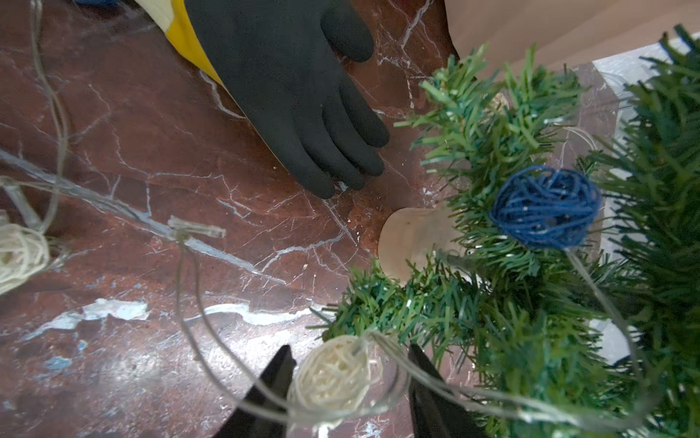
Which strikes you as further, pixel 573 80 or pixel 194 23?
pixel 194 23

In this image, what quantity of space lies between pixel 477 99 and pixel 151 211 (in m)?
0.198

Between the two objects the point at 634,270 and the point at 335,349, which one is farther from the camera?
the point at 634,270

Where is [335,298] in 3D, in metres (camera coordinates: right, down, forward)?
(-0.012, 0.073, 0.237)

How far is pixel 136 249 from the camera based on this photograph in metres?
0.160

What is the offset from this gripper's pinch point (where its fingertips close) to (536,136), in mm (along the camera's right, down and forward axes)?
(78, -82, 6)

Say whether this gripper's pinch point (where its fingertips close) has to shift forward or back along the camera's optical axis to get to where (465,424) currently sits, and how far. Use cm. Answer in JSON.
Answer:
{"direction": "back", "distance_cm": 3.5}

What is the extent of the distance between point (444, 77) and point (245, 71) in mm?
123

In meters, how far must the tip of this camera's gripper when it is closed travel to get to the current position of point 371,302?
0.028

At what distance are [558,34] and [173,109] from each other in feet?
1.064

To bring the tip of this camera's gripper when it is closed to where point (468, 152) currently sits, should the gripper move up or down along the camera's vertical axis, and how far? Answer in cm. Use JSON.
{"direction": "up", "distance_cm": 7.8}

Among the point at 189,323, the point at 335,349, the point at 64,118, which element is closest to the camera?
the point at 335,349

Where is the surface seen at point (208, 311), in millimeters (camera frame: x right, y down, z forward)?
(-104, 65, 183)

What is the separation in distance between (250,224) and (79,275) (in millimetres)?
100

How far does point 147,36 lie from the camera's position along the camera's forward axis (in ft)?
0.513

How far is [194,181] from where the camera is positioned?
17.4 cm

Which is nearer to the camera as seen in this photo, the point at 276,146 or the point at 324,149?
the point at 276,146

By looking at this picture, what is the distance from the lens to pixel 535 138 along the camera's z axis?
3.98 inches

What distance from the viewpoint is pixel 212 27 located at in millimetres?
147

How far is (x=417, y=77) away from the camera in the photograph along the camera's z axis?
27.3 cm

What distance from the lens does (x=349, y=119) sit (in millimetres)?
209

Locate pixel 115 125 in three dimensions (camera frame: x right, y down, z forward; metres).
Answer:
(-0.144, -0.054, 0.151)

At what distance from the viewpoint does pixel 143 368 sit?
0.165 meters

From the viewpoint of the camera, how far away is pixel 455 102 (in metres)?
0.103

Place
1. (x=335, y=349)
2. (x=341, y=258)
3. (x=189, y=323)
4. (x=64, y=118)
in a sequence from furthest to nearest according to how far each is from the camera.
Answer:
(x=341, y=258) > (x=189, y=323) > (x=64, y=118) > (x=335, y=349)

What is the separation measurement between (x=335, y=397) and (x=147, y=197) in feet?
0.545

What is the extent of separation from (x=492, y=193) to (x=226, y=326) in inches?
7.79
